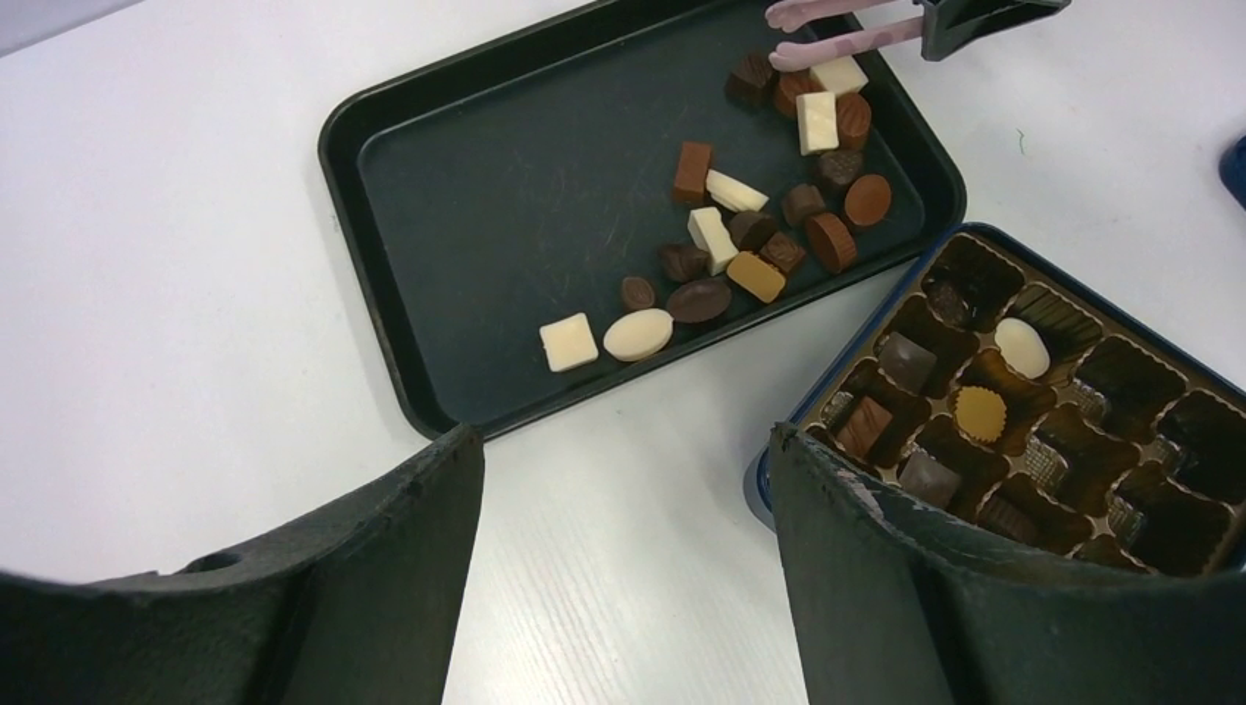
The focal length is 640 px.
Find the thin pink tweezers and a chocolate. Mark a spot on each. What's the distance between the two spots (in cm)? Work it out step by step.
Thin pink tweezers: at (841, 47), depth ≈ 37.0 cm
Chocolate: at (698, 301), depth ≈ 35.5 cm
Offset in the image plane ≈ 17.4 cm
Depth offset = 37.0 − 35.5 = 1.5 cm
Straight-line distance = √(offset in the image plane² + depth offset²) = √(17.4² + 1.5²) = 17.5 cm
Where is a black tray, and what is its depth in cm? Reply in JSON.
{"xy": [500, 157], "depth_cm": 40.7}
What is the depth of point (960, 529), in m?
0.085
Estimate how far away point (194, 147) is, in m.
0.421
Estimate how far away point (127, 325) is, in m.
0.386
